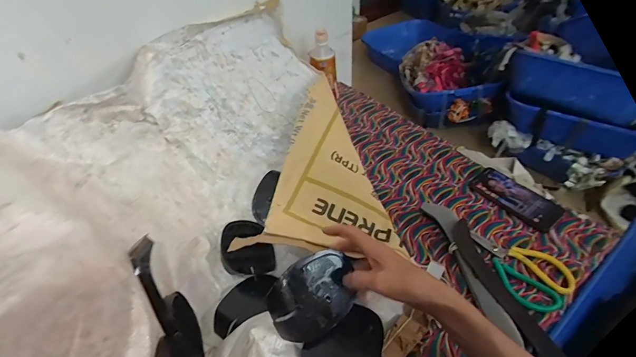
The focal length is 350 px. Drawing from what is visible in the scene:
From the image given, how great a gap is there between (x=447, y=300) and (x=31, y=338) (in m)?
0.364

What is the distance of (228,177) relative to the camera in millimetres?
687

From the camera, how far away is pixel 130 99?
607 millimetres

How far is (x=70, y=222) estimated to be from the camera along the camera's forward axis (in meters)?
0.309

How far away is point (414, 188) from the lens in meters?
0.758

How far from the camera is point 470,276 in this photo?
589 millimetres

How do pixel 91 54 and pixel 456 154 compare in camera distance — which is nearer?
pixel 91 54

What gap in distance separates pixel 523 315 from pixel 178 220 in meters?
0.576

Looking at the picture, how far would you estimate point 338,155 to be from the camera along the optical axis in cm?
69.4

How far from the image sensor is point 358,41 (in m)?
2.698

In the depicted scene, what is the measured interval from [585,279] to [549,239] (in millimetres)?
86

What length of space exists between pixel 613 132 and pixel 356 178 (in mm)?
1866

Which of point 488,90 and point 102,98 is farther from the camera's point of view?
point 488,90

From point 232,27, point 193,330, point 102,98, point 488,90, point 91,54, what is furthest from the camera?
point 488,90

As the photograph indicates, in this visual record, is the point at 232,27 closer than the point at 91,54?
No

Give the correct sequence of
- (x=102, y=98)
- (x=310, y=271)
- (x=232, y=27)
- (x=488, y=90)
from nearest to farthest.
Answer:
1. (x=310, y=271)
2. (x=102, y=98)
3. (x=232, y=27)
4. (x=488, y=90)

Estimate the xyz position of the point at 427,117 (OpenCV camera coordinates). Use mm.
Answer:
(669, -372, 2136)

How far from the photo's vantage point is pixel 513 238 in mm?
655

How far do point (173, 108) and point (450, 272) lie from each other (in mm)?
595

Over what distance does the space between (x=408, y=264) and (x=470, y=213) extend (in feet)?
1.122

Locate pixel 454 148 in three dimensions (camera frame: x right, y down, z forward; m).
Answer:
(0.330, -0.073, 0.841)

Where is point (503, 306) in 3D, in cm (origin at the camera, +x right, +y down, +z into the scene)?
(29.4, 20.2, 55.2)

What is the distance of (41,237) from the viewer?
28.4cm
